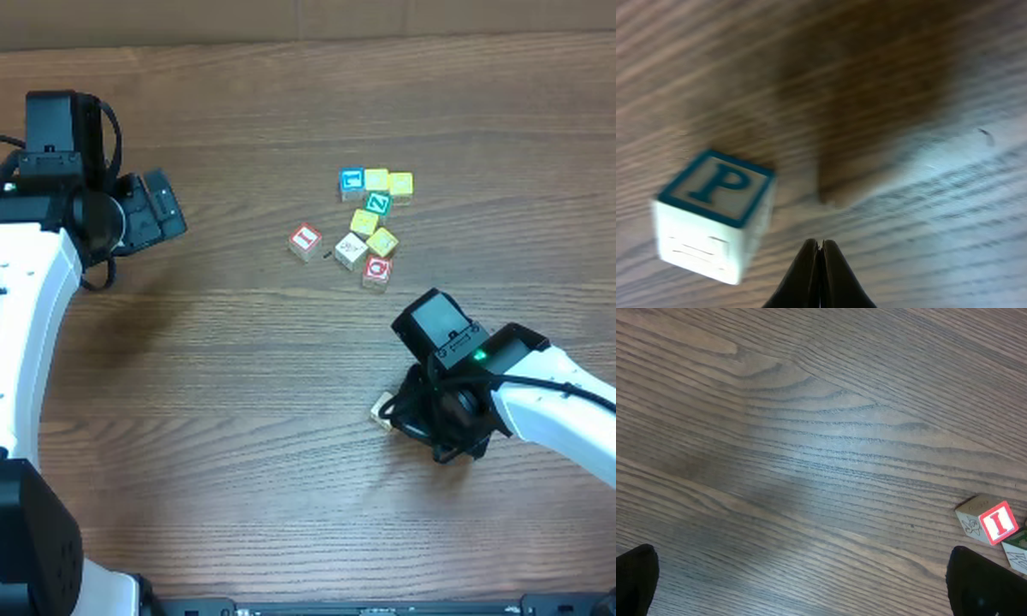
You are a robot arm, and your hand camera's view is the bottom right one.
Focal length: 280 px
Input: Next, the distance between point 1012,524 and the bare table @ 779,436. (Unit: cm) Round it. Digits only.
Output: 22
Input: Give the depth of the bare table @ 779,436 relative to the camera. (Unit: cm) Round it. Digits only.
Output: 24
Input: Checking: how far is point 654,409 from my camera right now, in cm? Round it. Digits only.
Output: 22
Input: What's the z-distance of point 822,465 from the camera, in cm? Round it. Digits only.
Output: 25
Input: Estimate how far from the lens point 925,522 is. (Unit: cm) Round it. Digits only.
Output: 27
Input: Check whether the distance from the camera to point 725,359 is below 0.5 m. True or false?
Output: True
